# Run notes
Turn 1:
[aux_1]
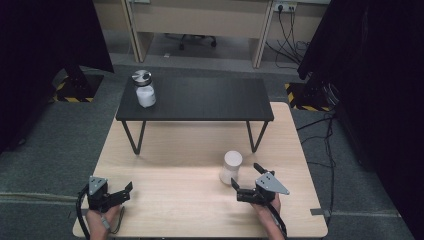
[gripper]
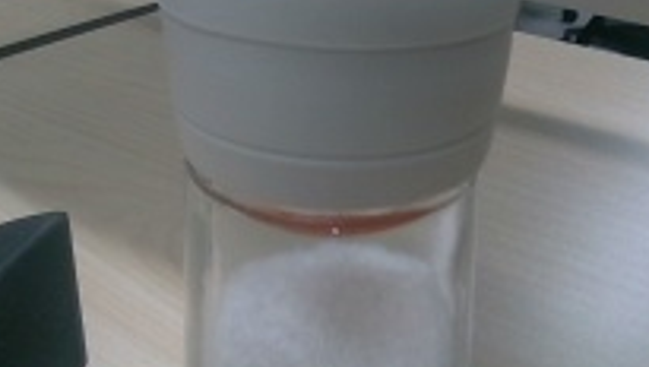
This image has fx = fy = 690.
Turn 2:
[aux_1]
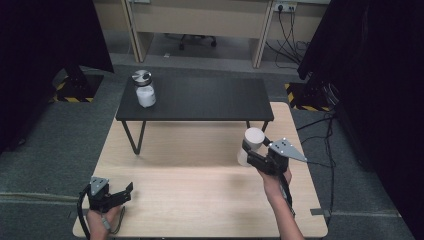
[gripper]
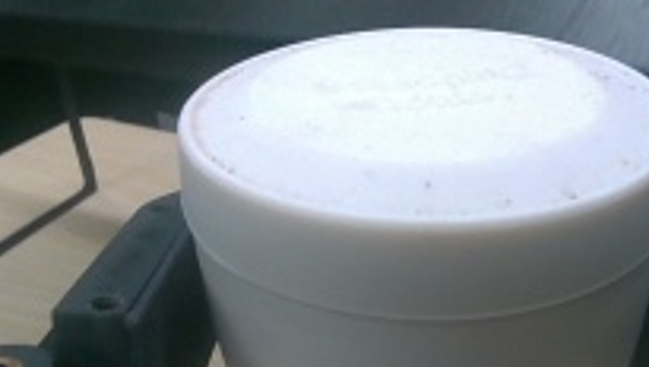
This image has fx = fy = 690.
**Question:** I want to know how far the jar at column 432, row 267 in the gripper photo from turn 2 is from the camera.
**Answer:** 58 mm.

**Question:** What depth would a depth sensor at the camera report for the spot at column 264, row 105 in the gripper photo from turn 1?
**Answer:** 100 mm.

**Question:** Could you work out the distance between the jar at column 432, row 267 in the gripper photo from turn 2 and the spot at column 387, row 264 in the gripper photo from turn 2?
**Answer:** 4 mm.

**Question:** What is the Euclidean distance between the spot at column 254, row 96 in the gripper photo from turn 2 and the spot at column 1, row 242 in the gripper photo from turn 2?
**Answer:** 489 mm.

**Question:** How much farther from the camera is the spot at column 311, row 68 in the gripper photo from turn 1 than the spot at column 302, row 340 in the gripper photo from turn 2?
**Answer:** 29 mm.

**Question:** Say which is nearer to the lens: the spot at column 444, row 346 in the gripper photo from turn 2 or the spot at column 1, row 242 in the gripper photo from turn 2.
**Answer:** The spot at column 444, row 346 in the gripper photo from turn 2.

